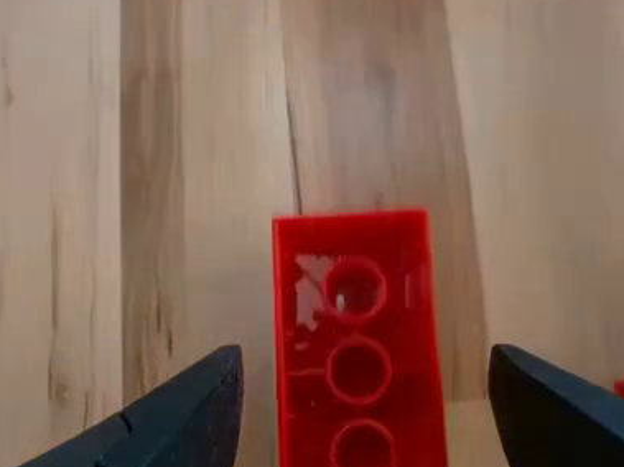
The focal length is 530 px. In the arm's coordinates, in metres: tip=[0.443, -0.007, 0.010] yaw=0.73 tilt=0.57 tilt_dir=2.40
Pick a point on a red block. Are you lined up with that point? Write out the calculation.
Red block: at (358, 375)
Going straight down, the gripper lands at: (372, 366)
Error right in the image ≈ -0.003 m
Error up in the image ≈ -0.002 m
Image right, in the arm's axes = (cos(yaw), sin(yaw)) = (cos(0.73), sin(0.73)) = (0.745, 0.667)
Image up, in the arm's axes = (-sin(yaw), cos(yaw)) = (-0.667, 0.745)
Move = error right × image right + error up × image up = -0.003 × (0.745, 0.667) + (-0.002) × (-0.667, 0.745) = (-0.001, -0.003) m
New position = tip + move = (0.443, -0.007) + (-0.001, -0.003) = (0.442, -0.010) m
Distance to move = √((-0.001)² + (-0.003)²) = 0.003 m
Lined up (within 0.02 m)? 0.003 < 0.02, so yes
